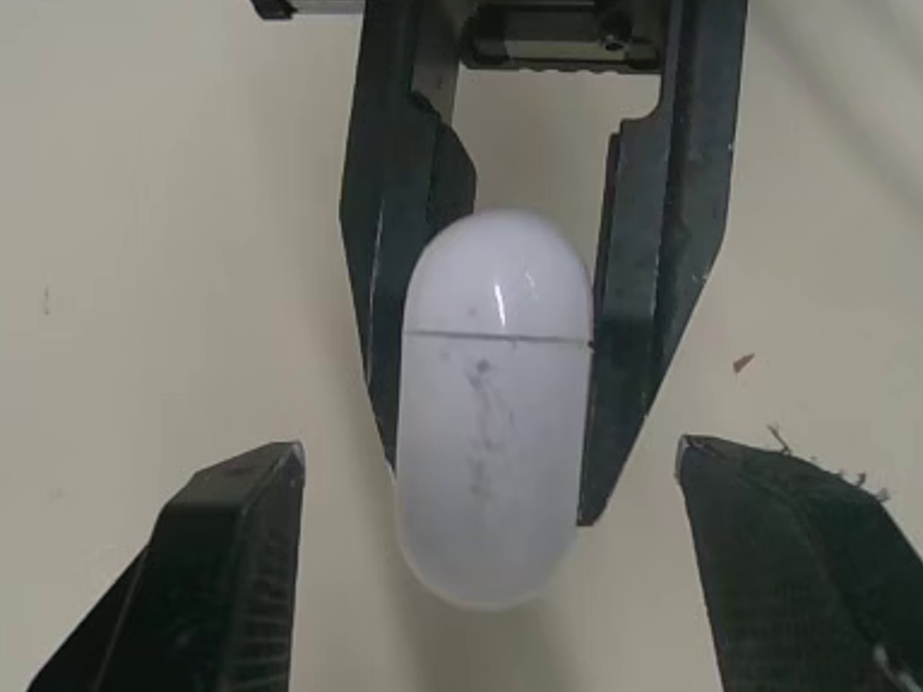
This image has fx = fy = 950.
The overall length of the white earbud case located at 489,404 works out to 43 mm.
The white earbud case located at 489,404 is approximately 19 mm in width.
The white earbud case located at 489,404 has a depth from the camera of 94 mm.
